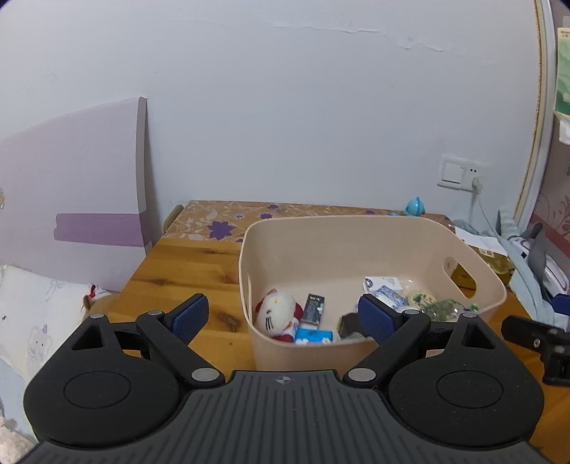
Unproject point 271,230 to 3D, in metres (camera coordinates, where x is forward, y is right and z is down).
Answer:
(0.348, -0.016, -0.005)

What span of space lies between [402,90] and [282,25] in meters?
0.32

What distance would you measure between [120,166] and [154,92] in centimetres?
20.3

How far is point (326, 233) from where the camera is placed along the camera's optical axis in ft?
1.20

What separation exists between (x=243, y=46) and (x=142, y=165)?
0.38 m

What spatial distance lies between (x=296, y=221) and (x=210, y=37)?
0.50 metres

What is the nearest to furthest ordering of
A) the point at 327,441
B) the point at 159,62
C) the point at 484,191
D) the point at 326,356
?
the point at 327,441
the point at 326,356
the point at 159,62
the point at 484,191

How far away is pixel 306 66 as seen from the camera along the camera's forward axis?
0.52 metres

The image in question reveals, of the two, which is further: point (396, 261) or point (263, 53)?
point (263, 53)

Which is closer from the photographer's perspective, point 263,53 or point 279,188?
point 263,53

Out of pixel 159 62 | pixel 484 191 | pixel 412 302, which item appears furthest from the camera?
pixel 484 191

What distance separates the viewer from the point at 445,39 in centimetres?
44.6

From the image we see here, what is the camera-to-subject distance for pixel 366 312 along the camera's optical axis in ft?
0.42

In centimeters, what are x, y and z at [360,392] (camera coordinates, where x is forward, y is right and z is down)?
(5.4, 1.8, 3.8)

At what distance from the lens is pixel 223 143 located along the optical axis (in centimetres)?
61.1

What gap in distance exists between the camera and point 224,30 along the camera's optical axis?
1.545 ft

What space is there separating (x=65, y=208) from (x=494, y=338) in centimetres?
88.7

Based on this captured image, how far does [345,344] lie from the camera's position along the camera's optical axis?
178 mm

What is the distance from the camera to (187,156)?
0.62m

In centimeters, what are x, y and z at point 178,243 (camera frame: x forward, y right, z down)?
(50.2, -21.1, 1.8)

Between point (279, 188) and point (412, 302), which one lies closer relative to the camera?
point (412, 302)

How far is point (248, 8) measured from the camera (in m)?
0.44

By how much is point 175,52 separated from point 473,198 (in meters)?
0.92
